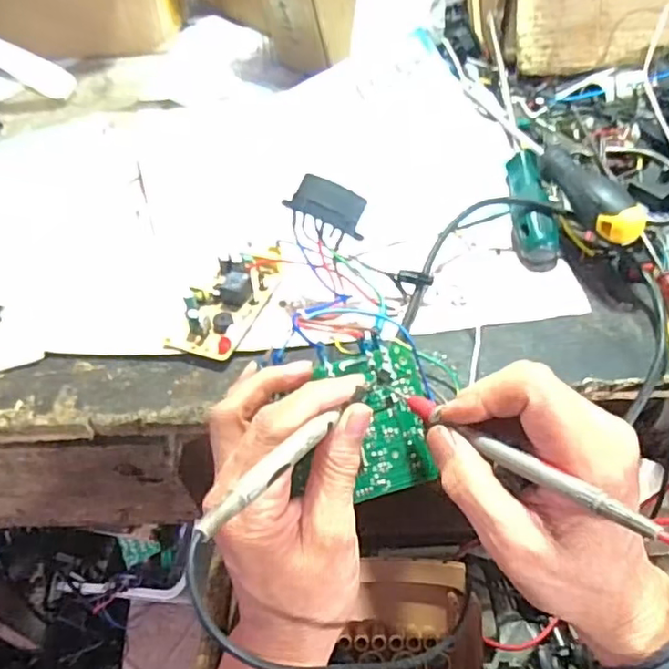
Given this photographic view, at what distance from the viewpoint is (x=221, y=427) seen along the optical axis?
302mm

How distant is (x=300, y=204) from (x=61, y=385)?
0.189 meters

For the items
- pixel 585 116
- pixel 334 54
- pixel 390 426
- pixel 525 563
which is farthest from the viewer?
pixel 334 54

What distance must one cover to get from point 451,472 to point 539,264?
7.89 inches

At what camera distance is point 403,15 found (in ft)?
1.692

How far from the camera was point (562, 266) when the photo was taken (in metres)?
0.412

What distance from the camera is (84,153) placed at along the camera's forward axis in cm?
54.1

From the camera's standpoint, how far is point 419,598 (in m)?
0.391

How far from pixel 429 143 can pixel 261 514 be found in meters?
0.344

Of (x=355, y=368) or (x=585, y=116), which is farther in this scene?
(x=585, y=116)

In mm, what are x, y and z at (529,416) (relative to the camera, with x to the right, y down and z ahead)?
(84, 35, 254)

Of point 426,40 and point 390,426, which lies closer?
point 390,426

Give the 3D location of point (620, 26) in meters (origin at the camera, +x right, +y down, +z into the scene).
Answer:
(0.248, -0.267, 0.511)

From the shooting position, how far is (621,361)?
1.162 feet

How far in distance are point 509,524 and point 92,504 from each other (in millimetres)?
372

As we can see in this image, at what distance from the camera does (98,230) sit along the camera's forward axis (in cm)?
47.5

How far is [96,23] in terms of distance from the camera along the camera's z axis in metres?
0.656

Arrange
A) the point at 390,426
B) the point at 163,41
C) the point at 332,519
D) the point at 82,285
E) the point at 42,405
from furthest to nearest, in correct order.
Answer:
the point at 163,41 > the point at 82,285 > the point at 42,405 > the point at 390,426 > the point at 332,519

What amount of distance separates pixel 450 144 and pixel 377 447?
0.913 feet

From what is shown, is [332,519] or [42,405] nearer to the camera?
[332,519]

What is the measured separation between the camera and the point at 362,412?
11.29 inches

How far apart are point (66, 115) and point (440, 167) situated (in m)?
0.387

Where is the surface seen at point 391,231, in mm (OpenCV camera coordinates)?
(44, -79, 454)
